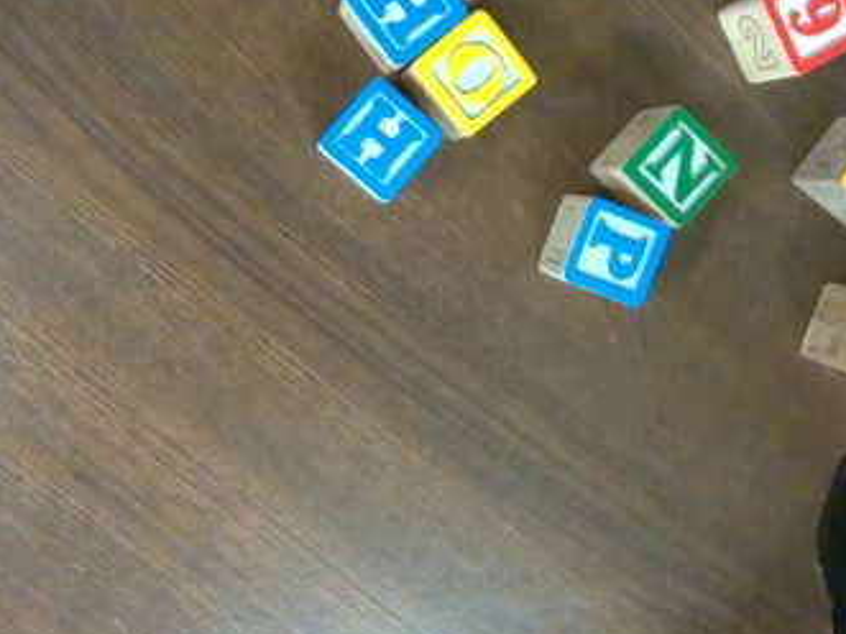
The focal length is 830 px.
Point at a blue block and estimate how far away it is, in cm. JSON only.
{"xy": [379, 141], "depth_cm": 27.1}
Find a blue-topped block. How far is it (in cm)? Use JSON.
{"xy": [402, 8], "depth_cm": 26.9}
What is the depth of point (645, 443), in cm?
31.7
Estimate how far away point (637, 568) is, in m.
0.32
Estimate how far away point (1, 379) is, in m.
0.30
